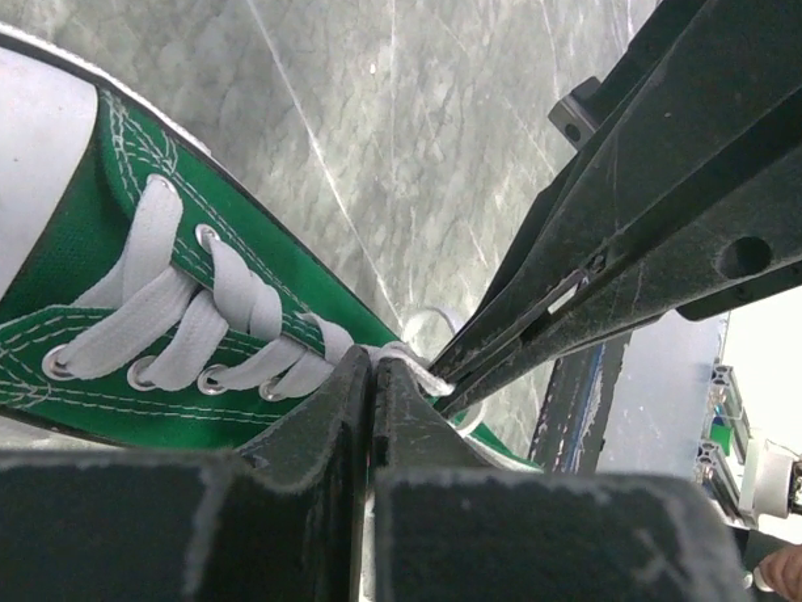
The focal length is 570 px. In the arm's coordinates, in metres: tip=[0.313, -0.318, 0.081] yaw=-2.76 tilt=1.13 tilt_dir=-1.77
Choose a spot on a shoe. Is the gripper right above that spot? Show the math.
Shoe: pixel (91, 301)
Going straight down, the gripper lands at: (218, 334)
Gap right in the image: about -0.059 m
Gap up in the image: about 0.015 m
Image right, in the arm's axes = (cos(yaw), sin(yaw)) = (cos(-2.76), sin(-2.76)) = (-0.928, -0.372)
Image up, in the arm's axes = (-sin(yaw), cos(yaw)) = (0.372, -0.928)
Move = gap right * image right + gap up * image up = -0.059 * (-0.928, -0.372) + 0.015 * (0.372, -0.928) = (0.060, 0.008) m
New position = tip + move = (0.313, -0.318) + (0.060, 0.008) = (0.373, -0.310) m
Distance to move = sqrt(0.060^2 + 0.008^2) = 0.061 m
Lined up (within 0.02 m)? 0.061 >= 0.02, so no
